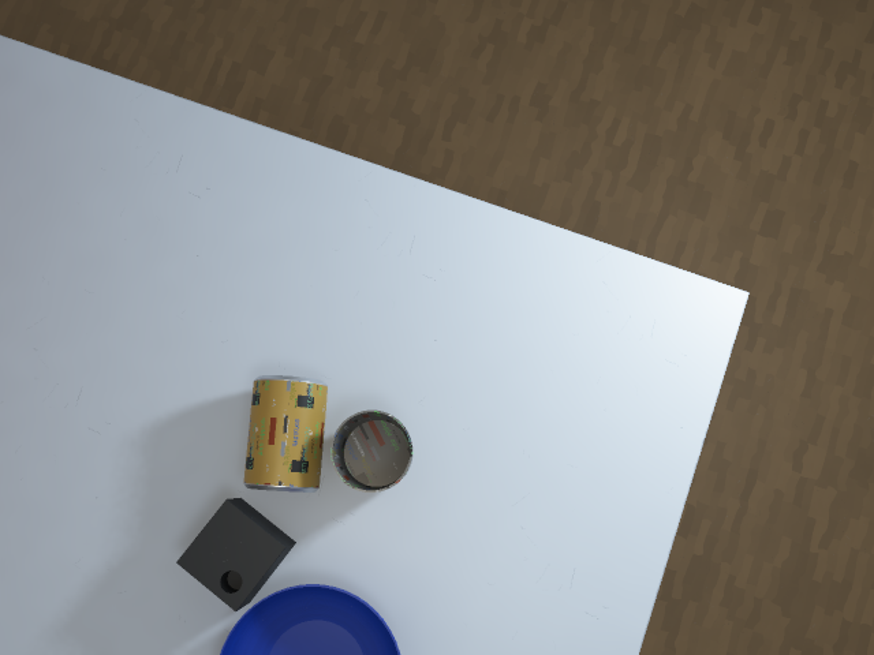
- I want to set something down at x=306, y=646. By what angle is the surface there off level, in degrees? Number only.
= 0
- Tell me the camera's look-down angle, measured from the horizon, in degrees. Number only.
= 80
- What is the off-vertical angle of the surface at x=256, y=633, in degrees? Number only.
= 55
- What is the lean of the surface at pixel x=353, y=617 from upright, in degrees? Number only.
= 60
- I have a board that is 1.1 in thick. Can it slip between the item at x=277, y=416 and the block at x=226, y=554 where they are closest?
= No.
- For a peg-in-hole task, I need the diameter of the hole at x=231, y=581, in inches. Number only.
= 0.8
